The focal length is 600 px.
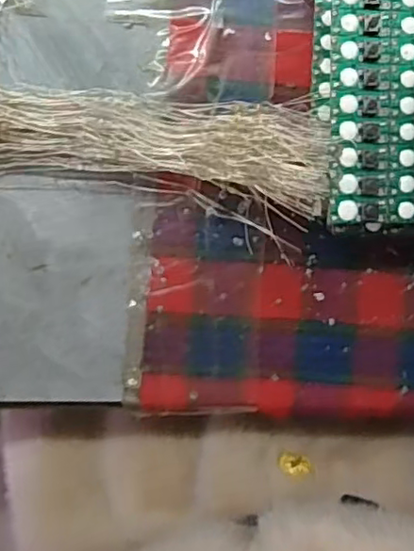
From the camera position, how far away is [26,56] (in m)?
0.249

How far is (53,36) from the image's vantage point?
24.7 cm

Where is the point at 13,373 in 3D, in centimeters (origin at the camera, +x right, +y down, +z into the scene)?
(-7.9, 3.8, 27.8)

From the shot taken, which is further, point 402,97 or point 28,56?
point 28,56

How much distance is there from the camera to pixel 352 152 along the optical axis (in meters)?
0.207

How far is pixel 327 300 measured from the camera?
0.867 feet

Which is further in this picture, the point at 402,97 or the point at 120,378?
the point at 120,378

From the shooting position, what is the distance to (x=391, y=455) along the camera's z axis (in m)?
0.345

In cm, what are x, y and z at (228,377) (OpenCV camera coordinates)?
(1.1, 4.2, 27.3)

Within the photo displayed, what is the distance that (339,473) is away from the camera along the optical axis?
0.347m

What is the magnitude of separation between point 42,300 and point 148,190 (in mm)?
64

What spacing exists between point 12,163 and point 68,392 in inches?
3.93

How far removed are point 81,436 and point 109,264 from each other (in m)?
0.151

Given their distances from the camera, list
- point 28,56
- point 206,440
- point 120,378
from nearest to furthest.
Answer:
point 28,56 < point 120,378 < point 206,440

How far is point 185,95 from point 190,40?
2.3 cm

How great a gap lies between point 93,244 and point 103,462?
0.152 metres

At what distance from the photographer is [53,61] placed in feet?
0.816

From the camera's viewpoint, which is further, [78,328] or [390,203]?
[78,328]

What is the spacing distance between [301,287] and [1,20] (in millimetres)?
167

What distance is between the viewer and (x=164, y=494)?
0.349 metres

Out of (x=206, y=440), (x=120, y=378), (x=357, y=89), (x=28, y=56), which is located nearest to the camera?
(x=357, y=89)

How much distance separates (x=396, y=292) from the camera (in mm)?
263

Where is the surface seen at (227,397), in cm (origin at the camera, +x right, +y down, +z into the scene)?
(1.1, 5.1, 27.5)
